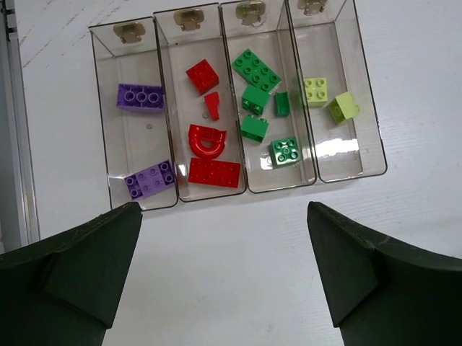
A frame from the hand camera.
1. If I poke the left side of the tiny red brick near column 203, row 76, as seen in the image, does it move closer to the small green lego near column 343, row 108?
Yes
2. If the purple brick near column 145, row 99 started tipping sideways toward the small green lego near column 343, row 108, which side of the purple brick near column 145, row 99, left or right as the camera sees it, would need a brace?
Right
3. In a 1x2 grid whose cells are indexed by increasing x, which cell contains the purple brick near column 145, row 99, column 0 or column 1?
Column 0
